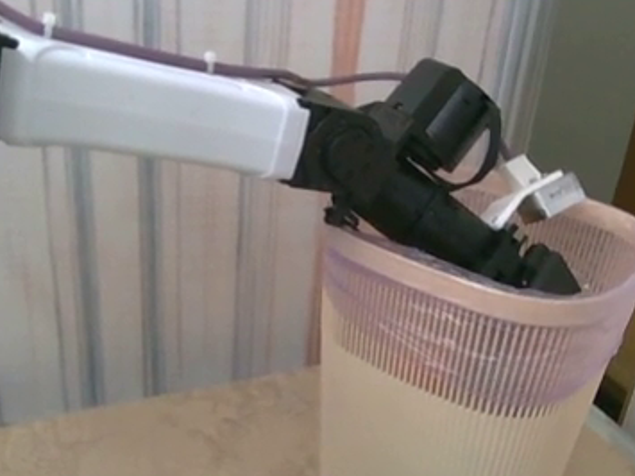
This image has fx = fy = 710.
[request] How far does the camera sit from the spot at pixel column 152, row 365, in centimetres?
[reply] 88.0 centimetres
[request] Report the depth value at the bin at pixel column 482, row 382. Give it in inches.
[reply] 19.7 inches
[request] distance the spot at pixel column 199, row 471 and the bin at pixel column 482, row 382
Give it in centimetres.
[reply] 34.2 centimetres
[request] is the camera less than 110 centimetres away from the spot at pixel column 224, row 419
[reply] yes
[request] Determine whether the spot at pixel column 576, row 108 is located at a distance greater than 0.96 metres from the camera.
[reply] yes
